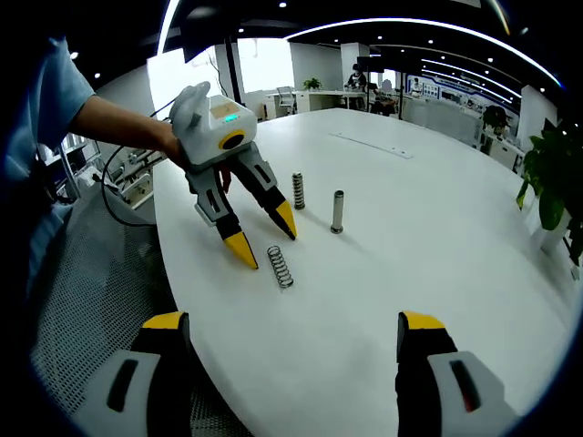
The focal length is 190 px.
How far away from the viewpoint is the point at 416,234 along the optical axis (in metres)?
0.230

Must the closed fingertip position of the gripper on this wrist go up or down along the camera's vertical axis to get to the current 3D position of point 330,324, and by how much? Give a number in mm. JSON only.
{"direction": "down", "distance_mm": 30}

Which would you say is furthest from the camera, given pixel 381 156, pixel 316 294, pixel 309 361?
pixel 381 156

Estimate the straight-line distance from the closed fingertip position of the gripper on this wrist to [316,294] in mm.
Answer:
63

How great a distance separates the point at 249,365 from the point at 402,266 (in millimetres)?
193

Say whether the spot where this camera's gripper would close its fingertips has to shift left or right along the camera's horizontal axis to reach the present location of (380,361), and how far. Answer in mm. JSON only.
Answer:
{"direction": "right", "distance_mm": 71}

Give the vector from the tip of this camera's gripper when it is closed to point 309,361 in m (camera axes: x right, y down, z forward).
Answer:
(0.008, 0.055, 0.009)

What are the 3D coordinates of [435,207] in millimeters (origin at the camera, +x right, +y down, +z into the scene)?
(247, -33, 270)

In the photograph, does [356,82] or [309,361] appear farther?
[356,82]

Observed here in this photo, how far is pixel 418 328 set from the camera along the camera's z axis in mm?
72

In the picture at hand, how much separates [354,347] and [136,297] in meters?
0.251

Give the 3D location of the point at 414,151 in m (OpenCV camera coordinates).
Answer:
(0.357, -0.222, 0.465)

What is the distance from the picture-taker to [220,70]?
3.077 m

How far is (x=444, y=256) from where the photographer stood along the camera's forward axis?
19.5 cm

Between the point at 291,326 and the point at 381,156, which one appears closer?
the point at 291,326

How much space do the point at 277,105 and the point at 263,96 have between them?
1.929ft

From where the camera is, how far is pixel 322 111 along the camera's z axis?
1.018m

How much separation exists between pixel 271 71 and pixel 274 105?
1096mm

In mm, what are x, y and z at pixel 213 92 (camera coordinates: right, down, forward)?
(-1814, -2986, 3260)

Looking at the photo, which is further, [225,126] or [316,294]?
[316,294]

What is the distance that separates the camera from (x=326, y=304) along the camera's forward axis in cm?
17.6

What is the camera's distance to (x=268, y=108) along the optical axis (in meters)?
4.176

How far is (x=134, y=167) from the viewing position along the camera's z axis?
2.248 m

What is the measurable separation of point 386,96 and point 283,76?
2.713 metres

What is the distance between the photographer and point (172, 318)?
0.275 feet

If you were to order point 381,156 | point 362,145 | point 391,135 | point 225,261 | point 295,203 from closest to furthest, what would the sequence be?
point 225,261, point 295,203, point 381,156, point 362,145, point 391,135

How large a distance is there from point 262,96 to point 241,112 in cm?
509.1
